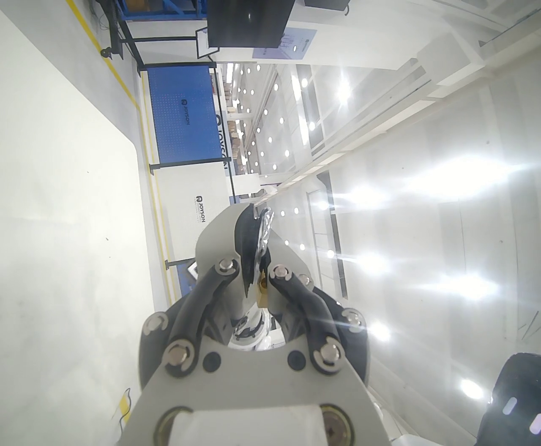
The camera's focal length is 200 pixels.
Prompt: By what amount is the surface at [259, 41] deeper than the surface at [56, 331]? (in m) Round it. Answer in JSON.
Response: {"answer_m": 1.9}

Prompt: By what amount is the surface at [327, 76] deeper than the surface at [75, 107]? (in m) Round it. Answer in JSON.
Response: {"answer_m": 4.9}

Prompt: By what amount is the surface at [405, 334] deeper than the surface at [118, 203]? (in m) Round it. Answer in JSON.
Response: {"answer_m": 4.1}

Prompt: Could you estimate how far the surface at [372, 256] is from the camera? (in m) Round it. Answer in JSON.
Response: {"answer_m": 5.1}

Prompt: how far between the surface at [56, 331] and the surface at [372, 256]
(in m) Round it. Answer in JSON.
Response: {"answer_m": 5.8}

